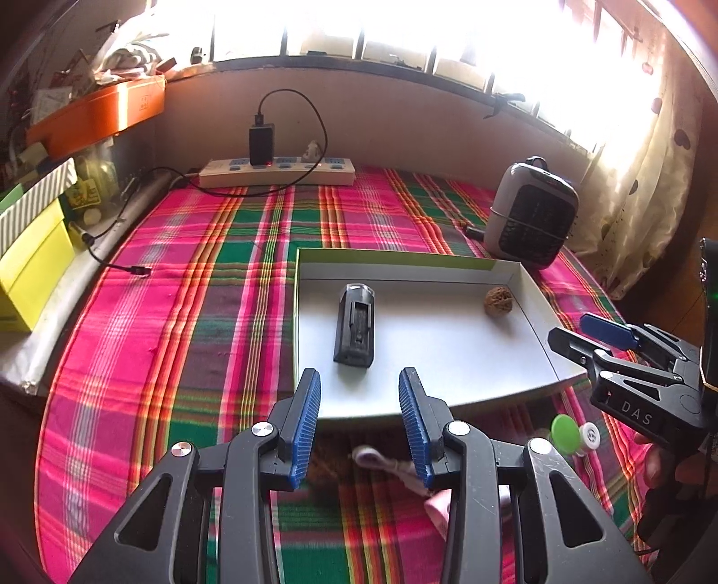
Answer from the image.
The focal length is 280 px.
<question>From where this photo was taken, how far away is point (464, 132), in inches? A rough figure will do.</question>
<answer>It's about 18 in away.</answer>
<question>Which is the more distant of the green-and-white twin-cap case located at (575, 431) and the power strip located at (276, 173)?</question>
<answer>The farther one is the power strip.</answer>
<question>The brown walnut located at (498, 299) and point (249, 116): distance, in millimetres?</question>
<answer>roughly 500 mm</answer>
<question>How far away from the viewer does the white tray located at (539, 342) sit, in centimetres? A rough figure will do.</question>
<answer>Depth: 24 cm.</answer>
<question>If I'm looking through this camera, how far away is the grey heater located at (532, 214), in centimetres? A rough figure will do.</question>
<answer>28 cm.</answer>
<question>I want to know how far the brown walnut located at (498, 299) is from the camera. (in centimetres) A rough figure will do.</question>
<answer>About 24 cm from the camera.</answer>
